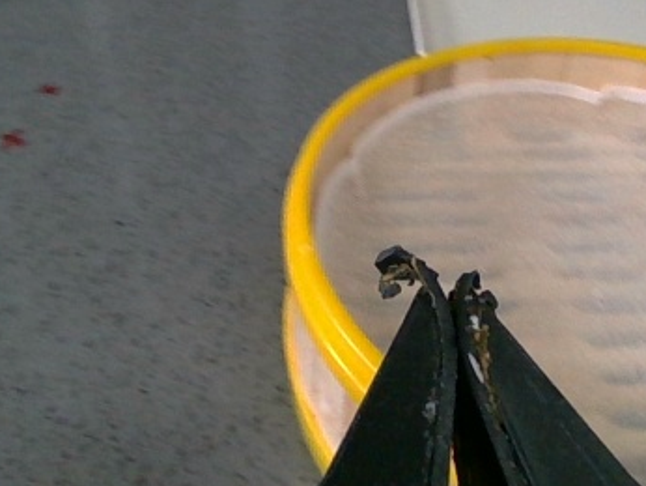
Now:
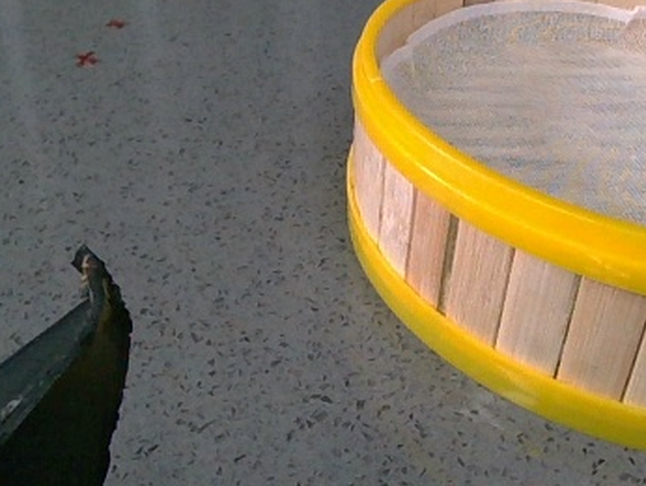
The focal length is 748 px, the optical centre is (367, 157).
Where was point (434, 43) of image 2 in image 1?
[383, 148]
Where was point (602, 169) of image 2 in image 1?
[562, 310]
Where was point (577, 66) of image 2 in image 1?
[541, 159]
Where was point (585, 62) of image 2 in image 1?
[549, 153]
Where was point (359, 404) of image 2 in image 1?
out of view
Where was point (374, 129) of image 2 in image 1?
[303, 312]
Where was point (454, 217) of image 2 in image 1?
hidden
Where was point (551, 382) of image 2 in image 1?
out of view
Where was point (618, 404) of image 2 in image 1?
out of view
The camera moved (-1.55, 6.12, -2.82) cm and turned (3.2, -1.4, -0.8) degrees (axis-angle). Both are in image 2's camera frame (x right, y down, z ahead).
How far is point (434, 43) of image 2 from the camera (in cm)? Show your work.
Same point in image 1: (383, 148)
Lens distortion: small
With the camera's turn undone = (383, 148) rotated by (-3.2, 1.4, 0.8) degrees = (401, 190)
Parallax in y = 190 - 43 = 147 px
Pixels from centre = 190 - 157 = 33 px
Depth = (focal length × move down - pixels from centre × move ahead) / parallax = (748 × 6.12 - 33 × (-2.82)) / 147 = (4577.76 - (-93.06)) / 147 = 4670.82 / 147 = 31.8 cm
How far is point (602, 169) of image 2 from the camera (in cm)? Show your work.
Same point in image 1: (562, 310)
Lens distortion: small
With the camera's turn undone = (562, 310) rotated by (-3.2, 1.4, 0.8) degrees = (582, 358)
Parallax in y = 358 - 169 = 189 px
Pixels from centre = 358 - 157 = 201 px
Depth = (focal length × move down - pixels from centre × move ahead) / parallax = (748 × 6.12 - 201 × (-2.82)) / 189 = (4577.76 - (-566.82)) / 189 = 5144.58 / 189 = 27.2 cm
